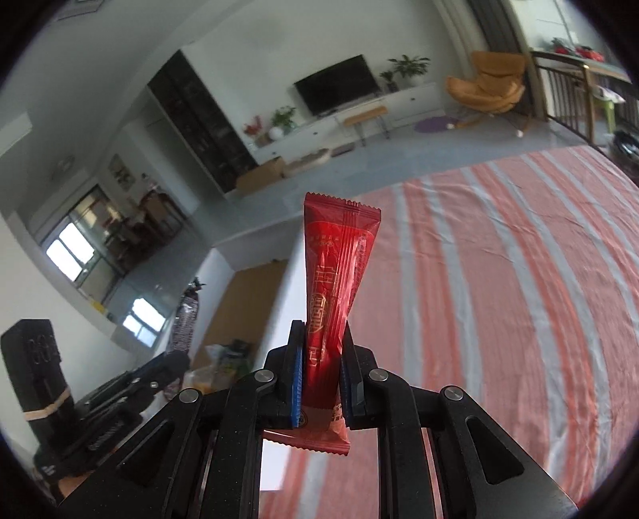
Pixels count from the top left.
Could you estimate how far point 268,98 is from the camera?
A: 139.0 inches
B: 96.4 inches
B: 96.4 inches
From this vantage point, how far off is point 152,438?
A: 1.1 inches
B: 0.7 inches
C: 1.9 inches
C: 1.9 inches
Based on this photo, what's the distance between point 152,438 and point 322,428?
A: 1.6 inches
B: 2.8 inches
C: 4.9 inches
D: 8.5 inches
B: 2.8 inches
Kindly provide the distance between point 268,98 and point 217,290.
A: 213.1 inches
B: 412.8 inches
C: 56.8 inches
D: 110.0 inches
D: 110.0 inches
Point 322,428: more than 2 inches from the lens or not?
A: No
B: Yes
B: Yes
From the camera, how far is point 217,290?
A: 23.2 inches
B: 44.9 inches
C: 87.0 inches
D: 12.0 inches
A: 23.2 inches
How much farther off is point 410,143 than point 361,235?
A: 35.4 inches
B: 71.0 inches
B: 71.0 inches
